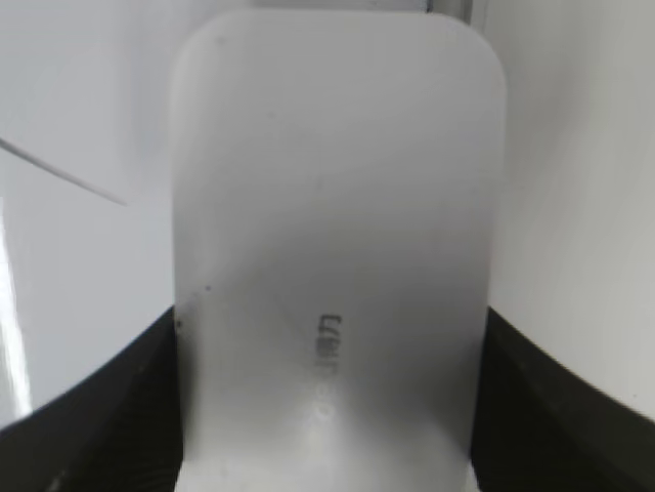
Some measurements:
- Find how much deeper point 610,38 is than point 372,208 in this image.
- 8.4 centimeters
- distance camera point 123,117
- 17.8 centimeters
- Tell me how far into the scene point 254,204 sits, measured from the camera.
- 9.1 centimeters
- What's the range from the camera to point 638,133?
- 18.5 centimeters
